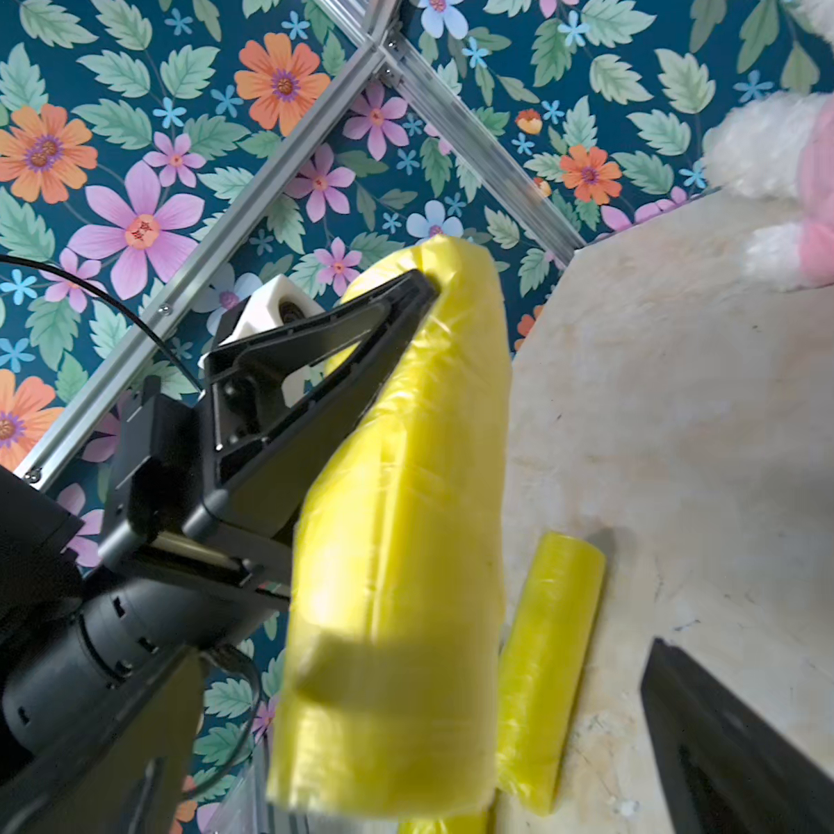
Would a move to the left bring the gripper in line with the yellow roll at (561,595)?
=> No
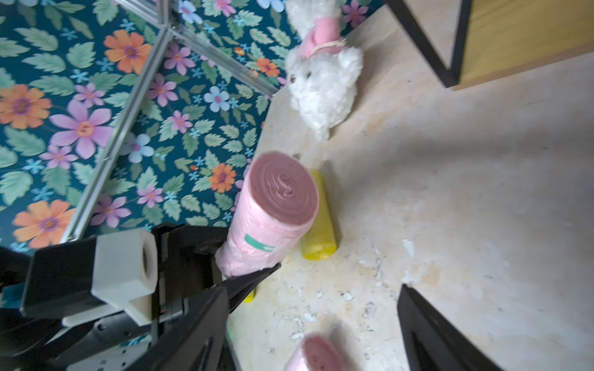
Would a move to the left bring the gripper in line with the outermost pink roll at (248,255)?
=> Yes
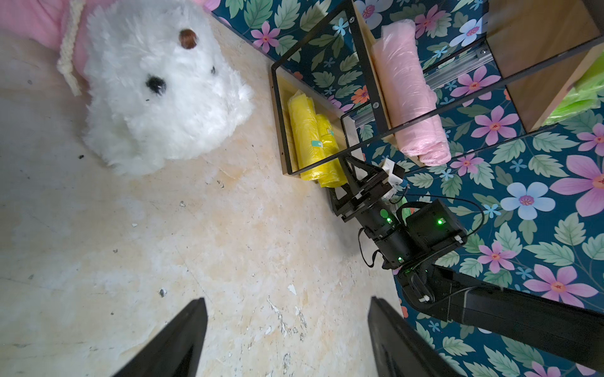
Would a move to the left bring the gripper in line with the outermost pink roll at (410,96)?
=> No
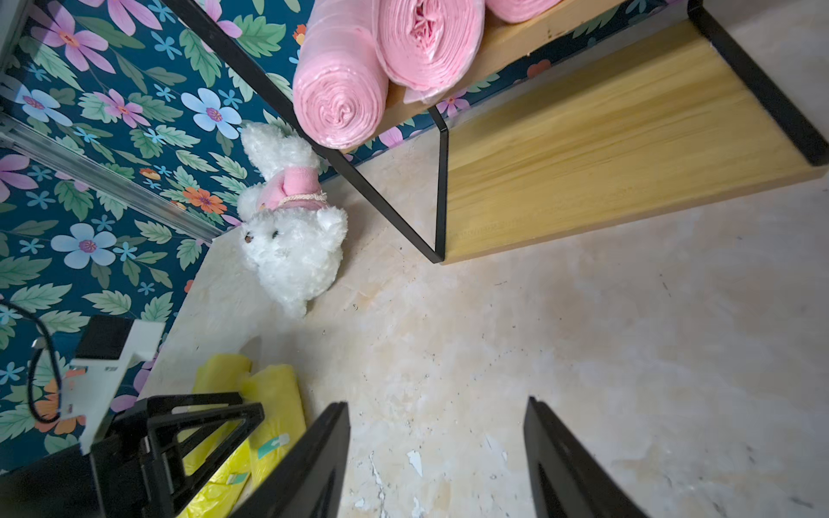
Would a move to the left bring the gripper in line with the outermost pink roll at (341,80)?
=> Yes
